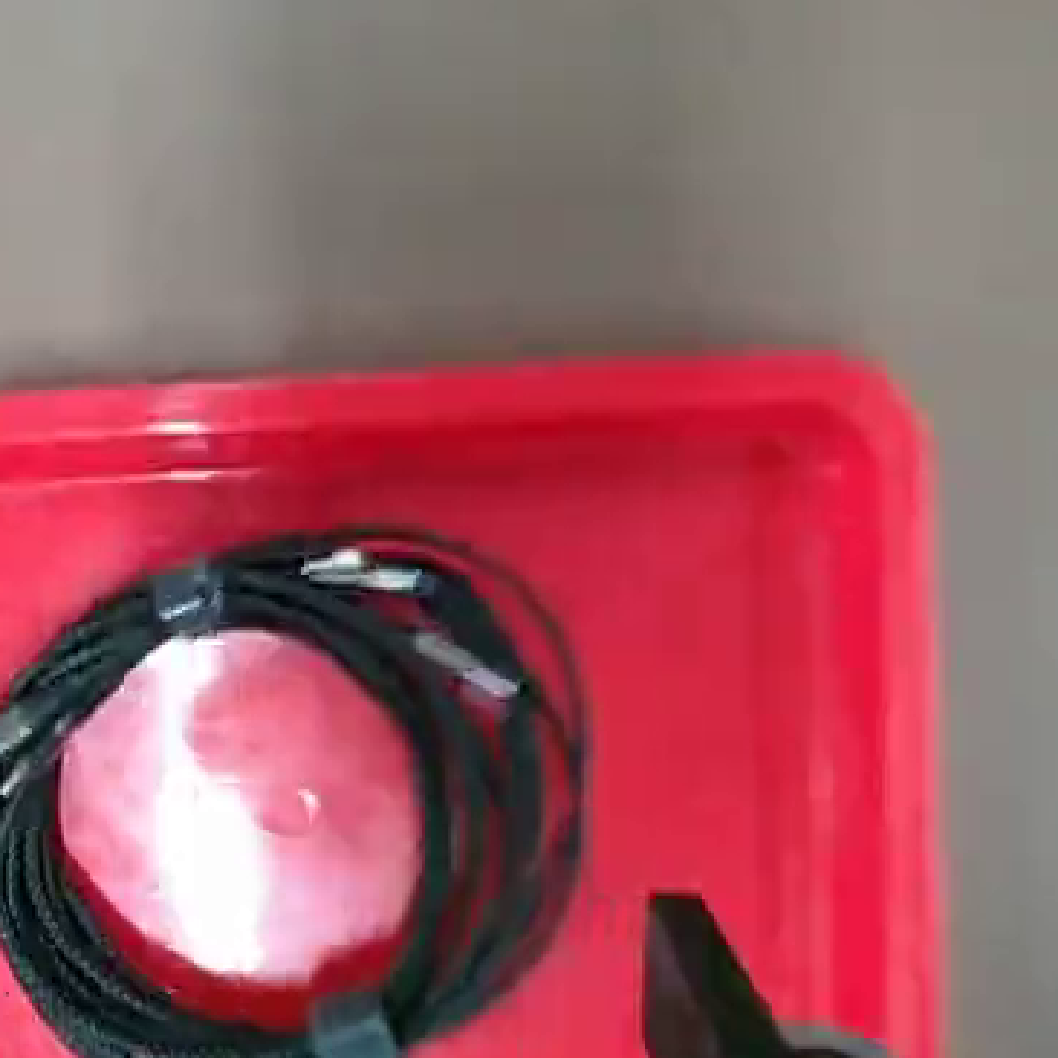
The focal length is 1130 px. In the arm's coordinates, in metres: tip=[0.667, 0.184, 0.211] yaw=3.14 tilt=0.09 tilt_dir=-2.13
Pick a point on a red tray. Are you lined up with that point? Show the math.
Red tray: at (715, 515)
Spot straight below the gripper: (337, 670)
Error right in the picture ≈ 0.124 m
Error up in the picture ≈ 0.050 m
Picture right, in the arm's axes = (cos(yaw), sin(yaw)) = (cos(3.14), sin(3.14)) = (-1.000, 0.002)
Picture up, in the arm's axes = (-sin(yaw), cos(yaw)) = (-0.002, -1.000)
Move = error right × picture right + error up × picture up = 0.124 × (-1.000, 0.002) + 0.050 × (-0.002, -1.000) = (-0.124, -0.050) m
Target = tip + move = (0.667, 0.184) + (-0.124, -0.050) = (0.543, 0.134) m
Distance to move = √((-0.124)² + (-0.050)²) = 0.134 m
Lined up (within 0.02 m)? 0.134 ≥ 0.02, so no
